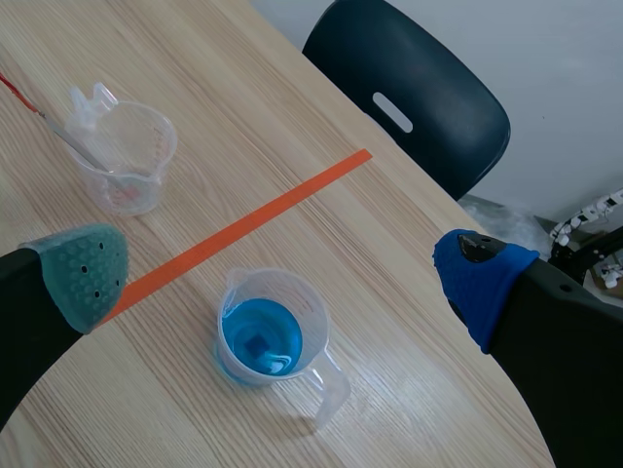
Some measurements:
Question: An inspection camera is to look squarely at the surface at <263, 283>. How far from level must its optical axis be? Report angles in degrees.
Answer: approx. 8°

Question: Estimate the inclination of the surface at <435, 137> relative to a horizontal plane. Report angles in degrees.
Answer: approx. 76°

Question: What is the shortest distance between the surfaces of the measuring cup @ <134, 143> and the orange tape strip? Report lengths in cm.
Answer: approx. 5 cm

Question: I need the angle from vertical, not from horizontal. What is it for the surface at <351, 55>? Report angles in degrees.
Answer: approx. 16°

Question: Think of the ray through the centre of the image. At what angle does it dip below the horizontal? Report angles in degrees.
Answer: approx. 54°

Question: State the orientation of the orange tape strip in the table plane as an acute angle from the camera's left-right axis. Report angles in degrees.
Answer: approx. 44°

